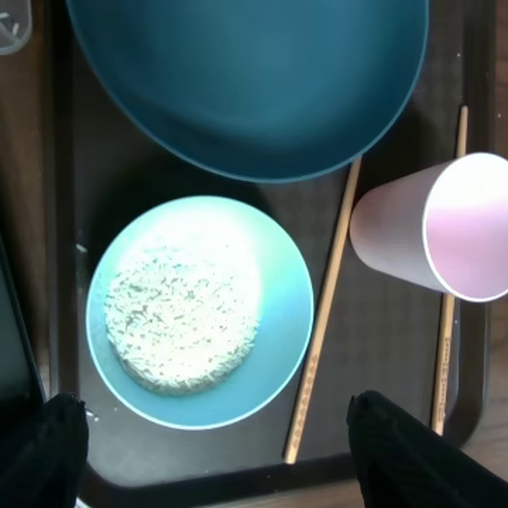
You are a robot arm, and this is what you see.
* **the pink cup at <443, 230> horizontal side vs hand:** right
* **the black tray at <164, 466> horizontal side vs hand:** left
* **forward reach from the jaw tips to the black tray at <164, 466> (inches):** 4.8
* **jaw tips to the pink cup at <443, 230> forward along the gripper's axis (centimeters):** 19.5
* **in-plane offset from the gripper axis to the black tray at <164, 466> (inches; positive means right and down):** -1.2, 6.5
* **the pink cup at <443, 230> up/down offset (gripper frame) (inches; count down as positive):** 1.6
